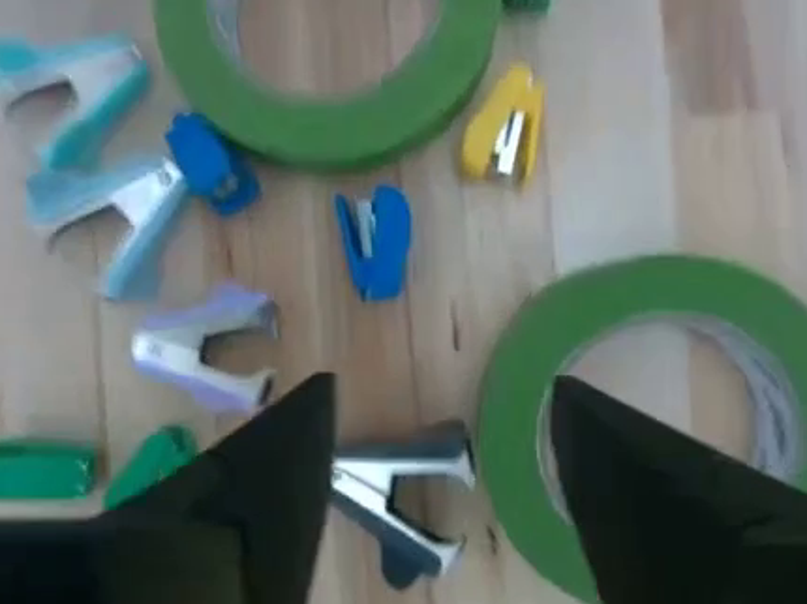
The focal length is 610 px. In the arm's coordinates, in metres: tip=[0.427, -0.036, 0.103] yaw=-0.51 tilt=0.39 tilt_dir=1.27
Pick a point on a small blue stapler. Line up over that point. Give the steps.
Small blue stapler: at (376, 220)
Where the gripper would land: (445, 352)
Error right in the picture ≈ -0.024 m
Error up in the picture ≈ 0.046 m
Picture right, in the arm's axes = (cos(yaw), sin(yaw)) = (cos(-0.51), sin(-0.51)) = (0.873, -0.488)
Picture up, in the arm's axes = (-sin(yaw), cos(yaw)) = (0.488, 0.873)
Move = error right × picture right + error up × picture up = -0.024 × (0.873, -0.488) + 0.046 × (0.488, 0.873) = (0.001, 0.052) m
New position = tip + move = (0.427, -0.036) + (0.001, 0.052) = (0.428, 0.016) m
Distance to move = √(0.001² + 0.052²) = 0.052 m
Lined up already (within 0.02 m)? 0.052 ≥ 0.02, so no
